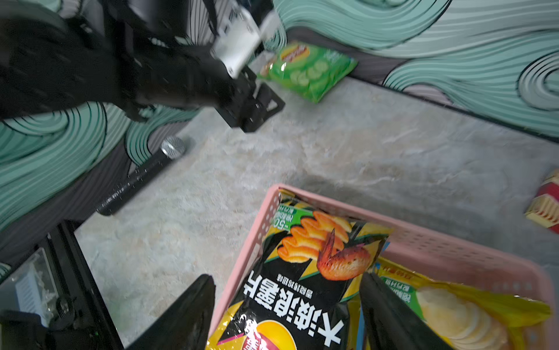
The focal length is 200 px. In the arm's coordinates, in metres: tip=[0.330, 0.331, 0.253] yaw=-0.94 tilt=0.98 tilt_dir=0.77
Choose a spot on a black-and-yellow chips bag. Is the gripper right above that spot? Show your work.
Black-and-yellow chips bag: pixel (302, 291)
Going straight down, the gripper lands at: (310, 287)
Offset right in the image ≈ -0.009 m
Offset up in the image ≈ -0.004 m
Image right, in the arm's axes = (cos(yaw), sin(yaw)) = (cos(-0.94), sin(-0.94)) = (0.590, -0.808)
Image up, in the arm's axes = (-sin(yaw), cos(yaw)) = (0.808, 0.590)
Move = offset right × image right + offset up × image up = -0.009 × (0.590, -0.808) + (-0.004) × (0.808, 0.590) = (-0.009, 0.005) m
Goal = tip + move = (0.330, 0.331) + (-0.009, 0.005) = (0.321, 0.336) m
Distance to move = √((-0.009)² + 0.005²) = 0.010 m
Lined up (within 0.02 m)? 0.010 < 0.02, so yes
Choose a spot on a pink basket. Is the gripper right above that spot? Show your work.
Pink basket: pixel (453, 245)
Going straight down, the gripper lands at: (310, 287)
Offset right in the image ≈ 0.178 m
Offset up in the image ≈ 0.045 m
Image right, in the arm's axes = (cos(yaw), sin(yaw)) = (cos(-0.94), sin(-0.94)) = (0.590, -0.808)
Image up, in the arm's axes = (-sin(yaw), cos(yaw)) = (0.808, 0.590)
Move = offset right × image right + offset up × image up = 0.178 × (0.590, -0.808) + 0.045 × (0.808, 0.590) = (0.141, -0.117) m
Goal = tip + move = (0.330, 0.331) + (0.141, -0.117) = (0.471, 0.214) m
Distance to move = √(0.141² + (-0.117)²) = 0.183 m
Lined up (within 0.02 m)? 0.183 ≥ 0.02, so no
